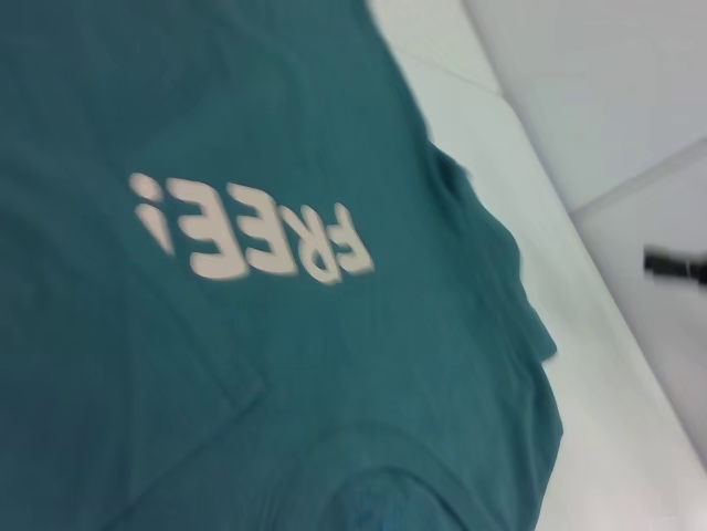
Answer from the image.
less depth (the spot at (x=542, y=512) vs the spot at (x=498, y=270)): The spot at (x=542, y=512)
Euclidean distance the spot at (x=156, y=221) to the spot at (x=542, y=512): 31.4 cm
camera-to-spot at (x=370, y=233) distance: 44.8 cm
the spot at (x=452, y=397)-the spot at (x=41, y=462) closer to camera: The spot at (x=41, y=462)
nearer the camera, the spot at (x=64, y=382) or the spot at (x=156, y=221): The spot at (x=64, y=382)
